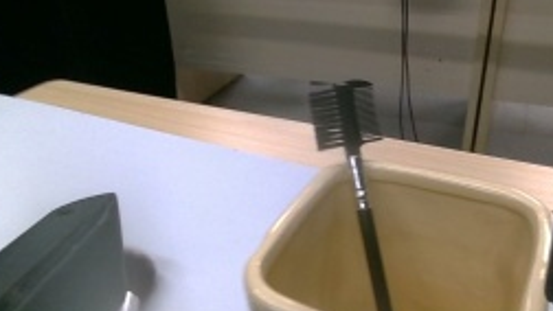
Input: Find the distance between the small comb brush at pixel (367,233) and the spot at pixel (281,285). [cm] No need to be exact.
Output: 4 cm
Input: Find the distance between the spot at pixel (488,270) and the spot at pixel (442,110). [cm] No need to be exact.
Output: 153 cm
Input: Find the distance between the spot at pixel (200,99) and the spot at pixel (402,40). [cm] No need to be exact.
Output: 98 cm
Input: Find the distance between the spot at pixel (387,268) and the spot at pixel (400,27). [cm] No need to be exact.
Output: 133 cm
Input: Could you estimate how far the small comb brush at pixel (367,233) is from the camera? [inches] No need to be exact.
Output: 7 in
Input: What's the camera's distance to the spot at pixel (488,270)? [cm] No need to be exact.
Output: 17 cm
